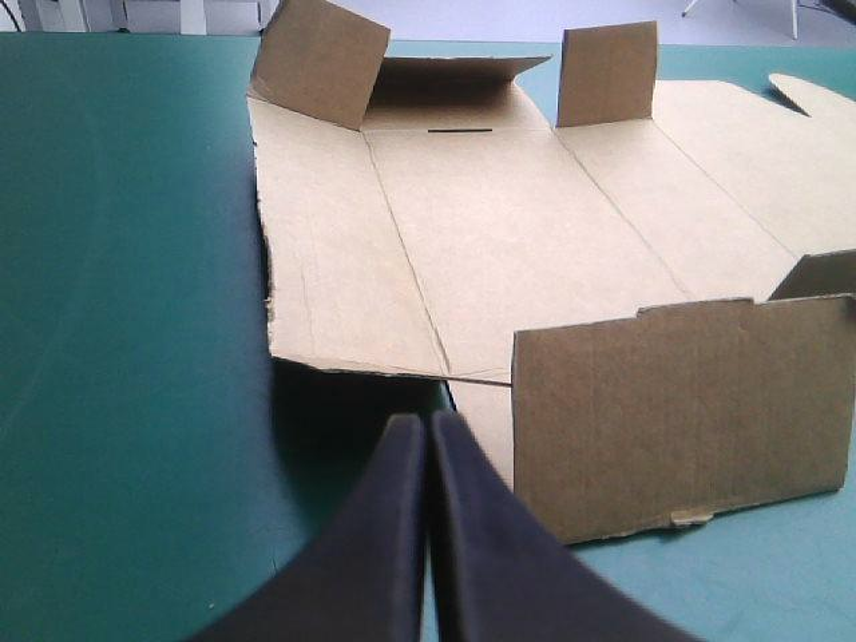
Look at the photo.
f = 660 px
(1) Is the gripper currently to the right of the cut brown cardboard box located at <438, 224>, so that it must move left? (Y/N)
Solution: N
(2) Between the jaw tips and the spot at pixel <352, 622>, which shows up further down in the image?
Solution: the spot at pixel <352, 622>
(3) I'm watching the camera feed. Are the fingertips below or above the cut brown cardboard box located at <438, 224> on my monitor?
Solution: below
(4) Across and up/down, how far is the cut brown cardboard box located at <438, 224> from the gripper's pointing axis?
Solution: 13 millimeters right and 53 millimeters down
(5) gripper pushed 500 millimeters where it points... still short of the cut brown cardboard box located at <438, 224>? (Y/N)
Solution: N
